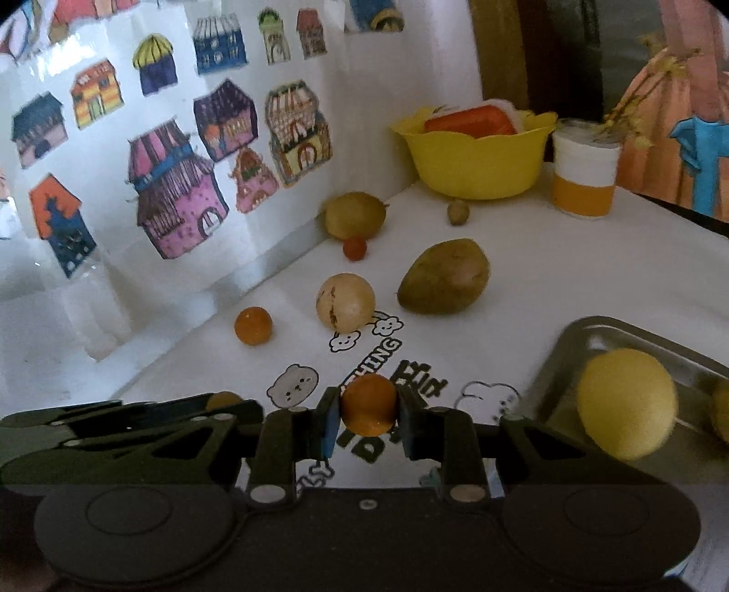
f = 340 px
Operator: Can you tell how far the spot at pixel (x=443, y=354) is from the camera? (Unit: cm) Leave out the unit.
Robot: 23.2
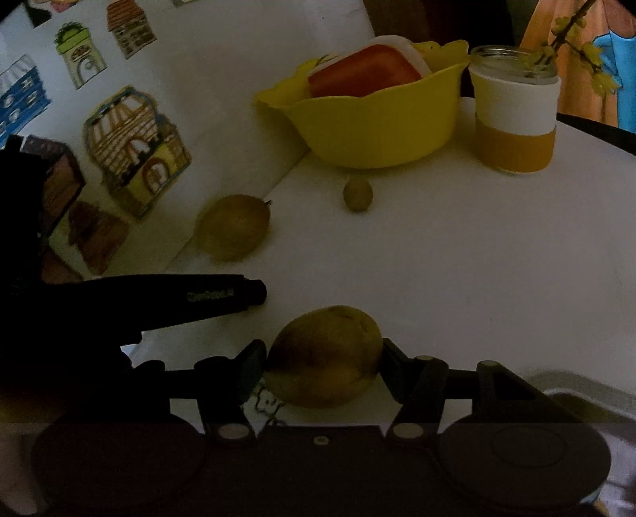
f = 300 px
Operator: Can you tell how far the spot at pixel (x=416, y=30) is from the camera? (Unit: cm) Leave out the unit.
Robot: 26.2
